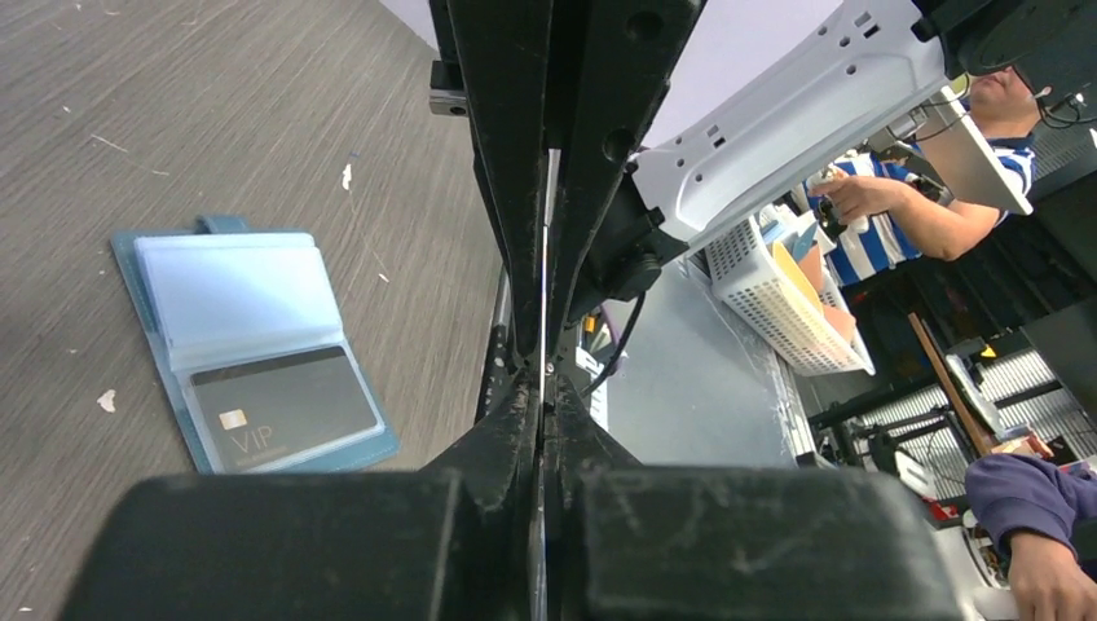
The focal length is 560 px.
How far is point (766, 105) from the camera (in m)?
0.367
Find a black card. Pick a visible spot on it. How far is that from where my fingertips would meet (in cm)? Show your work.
Where the fingertips would meet: at (539, 381), depth ≈ 14.9 cm
Black card: at (283, 404), depth ≈ 29.1 cm
Ahead = object depth − fingertip depth = 29.1 − 14.9 = 14.2 cm
Right of the fingertips ≈ -13.6 cm
Down from the fingertips ≈ 2.9 cm
Total distance = √(ahead² + right² + down²) = √(14.2² + (-13.6)² + 2.9²) = 19.9 cm
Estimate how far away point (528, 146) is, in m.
0.147
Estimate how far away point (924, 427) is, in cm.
265.3
